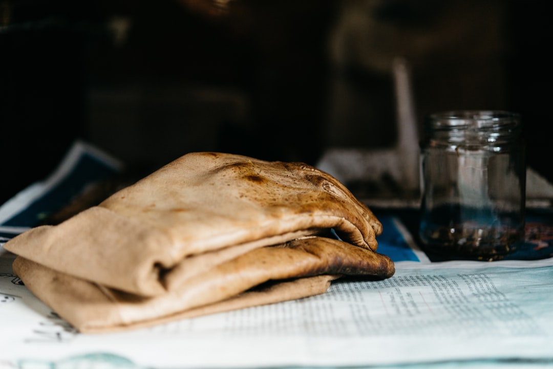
What width must the gripper clear to close on the glass jar at (472, 185) in mm? -> 71
Along its longest axis, how long is the jar rim at (473, 118) in mm? -> 66
Can you estimate how long the glass jar at (472, 185) is in mm? -> 102
